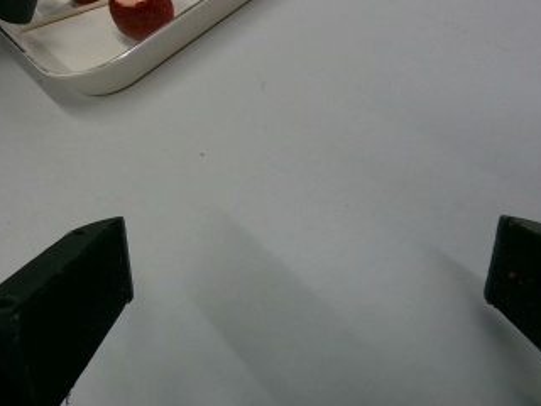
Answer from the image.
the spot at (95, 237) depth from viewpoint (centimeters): 7.6
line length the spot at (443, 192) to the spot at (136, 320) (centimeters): 10.7
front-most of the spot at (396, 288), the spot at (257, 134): spot at (396, 288)
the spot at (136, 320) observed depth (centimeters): 11.5
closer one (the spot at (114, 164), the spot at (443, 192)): spot at (443, 192)
